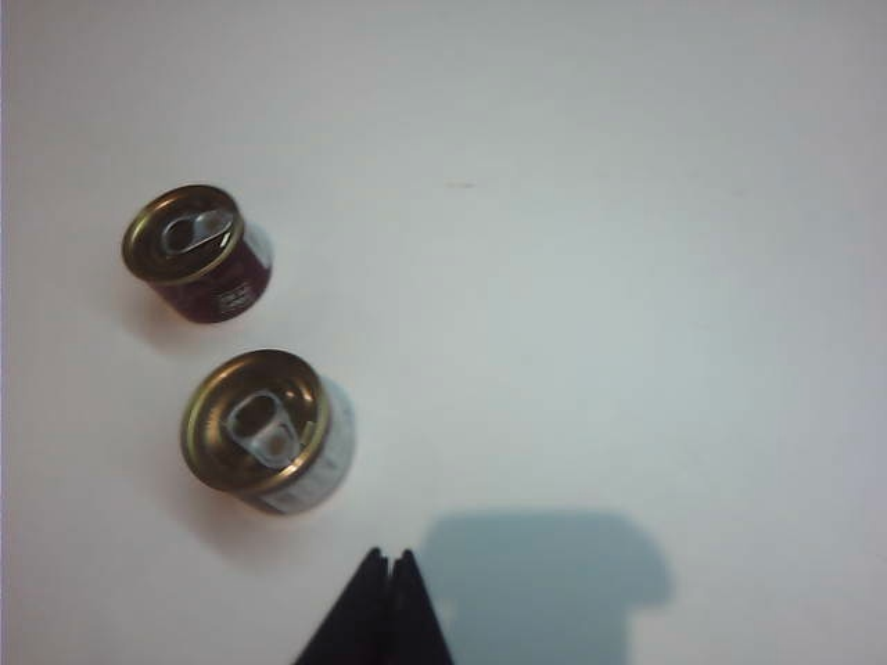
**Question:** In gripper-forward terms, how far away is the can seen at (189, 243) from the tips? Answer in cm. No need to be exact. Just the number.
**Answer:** 19

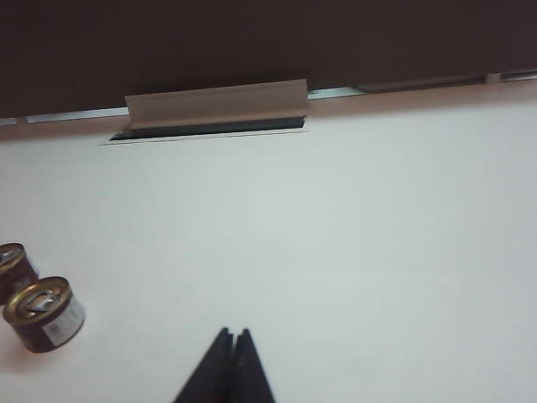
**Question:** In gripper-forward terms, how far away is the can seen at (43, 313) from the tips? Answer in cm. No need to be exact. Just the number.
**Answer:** 16

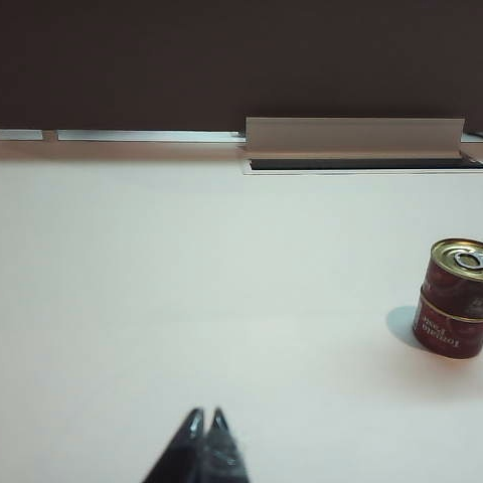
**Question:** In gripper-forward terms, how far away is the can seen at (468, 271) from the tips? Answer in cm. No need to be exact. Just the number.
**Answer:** 20

